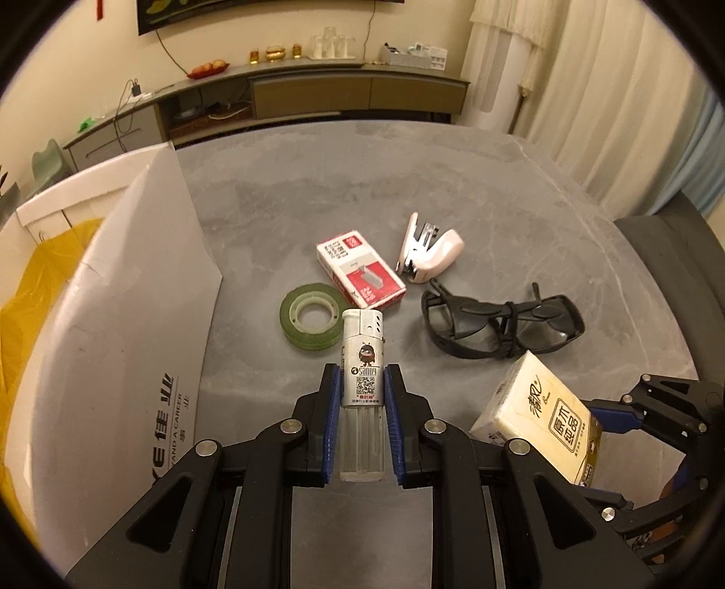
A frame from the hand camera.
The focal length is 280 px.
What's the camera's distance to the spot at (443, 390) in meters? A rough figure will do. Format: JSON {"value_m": 0.17}
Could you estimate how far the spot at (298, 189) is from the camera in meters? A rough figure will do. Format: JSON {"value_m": 0.28}
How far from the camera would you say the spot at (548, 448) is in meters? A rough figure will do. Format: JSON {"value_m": 0.09}
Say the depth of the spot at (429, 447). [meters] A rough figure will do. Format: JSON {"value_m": 0.07}
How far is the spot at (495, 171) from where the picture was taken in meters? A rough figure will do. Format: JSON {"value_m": 0.35}
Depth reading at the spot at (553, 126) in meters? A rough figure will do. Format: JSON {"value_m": 1.15}
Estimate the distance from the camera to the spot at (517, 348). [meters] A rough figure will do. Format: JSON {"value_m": 0.18}
